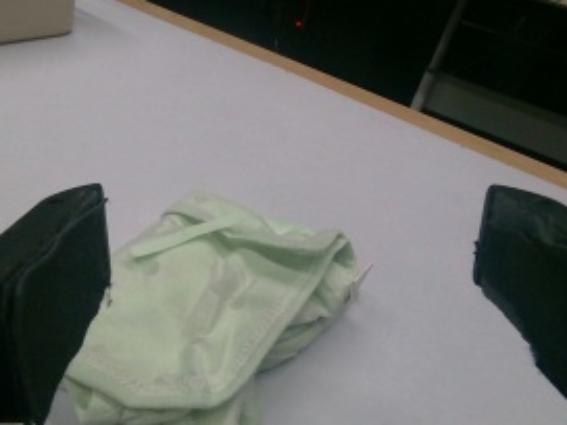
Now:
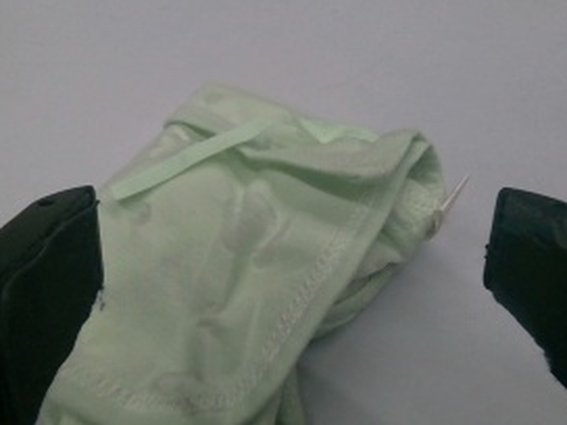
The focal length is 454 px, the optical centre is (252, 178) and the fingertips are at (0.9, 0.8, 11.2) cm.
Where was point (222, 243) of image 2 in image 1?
[210, 290]
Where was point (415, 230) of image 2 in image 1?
[338, 294]
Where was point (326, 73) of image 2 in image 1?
[276, 192]
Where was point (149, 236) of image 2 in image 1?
[156, 283]
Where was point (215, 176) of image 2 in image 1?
[205, 248]
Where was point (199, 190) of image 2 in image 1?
[193, 256]
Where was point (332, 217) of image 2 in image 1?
[284, 279]
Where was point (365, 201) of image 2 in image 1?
[306, 270]
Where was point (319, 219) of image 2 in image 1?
[276, 280]
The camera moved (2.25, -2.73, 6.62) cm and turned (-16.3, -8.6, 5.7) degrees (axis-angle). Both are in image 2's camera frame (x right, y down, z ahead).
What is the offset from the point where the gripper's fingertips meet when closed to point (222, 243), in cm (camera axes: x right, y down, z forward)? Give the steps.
Same point in image 1: (210, 290)
Lens distortion: small
Without the rotation = (210, 290) rotated by (16.3, 8.6, -5.7) degrees = (284, 159)
Shift in y = 159 - 243 = -84 px
Pixels from centre = 159 - 178 = -19 px
Depth = (focal length * move down - pixels from centre * move ahead) / shift = (454 * (-2.73) - (-19) * 6.62) / (-84) = (-1239.42 - (-125.78)) / (-84) = -1113.64 / (-84) = 13.3 cm
Right of the camera = (x - centre x) * depth / focal length = (222 - 252) * 13.3 / 454 = -0.9 cm
Down from the camera = (y - centre y) * depth / focal length = (243 - 178) * 13.3 / 454 = 1.9 cm
Offset = (right, down, depth) - fingertips = (-0.9, 1.9, 13.3) - (0.9, 0.8, 11.2) = (-1.8, 1.1, 2.1) cm
Between the fingers? no
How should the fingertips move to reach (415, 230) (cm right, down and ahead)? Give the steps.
Same point in image 1: (338, 294)
Lens distortion: small
Without the rotation = (338, 294) rotated by (16.3, 8.6, -5.7) degrees = (413, 152)
Shift in y = 152 - 230 = -78 px
Pixels from centre = 152 - 178 = -26 px
Depth = (focal length * move down - pixels from centre * move ahead) / shift = (454 * (-2.73) - (-26) * 6.62) / (-78) = (-1239.42 - (-172.12)) / (-78) = -1067.3 / (-78) = 13.7 cm
Right of the camera = (x - centre x) * depth / focal length = (415 - 252) * 13.7 / 454 = 4.9 cm
Down from the camera = (y - centre y) * depth / focal length = (230 - 178) * 13.7 / 454 = 1.6 cm
Offset = (right, down, depth) - fingertips = (4.9, 1.6, 13.7) - (0.9, 0.8, 11.2) = (4.0, 0.8, 2.5) cm
Between the fingers? no
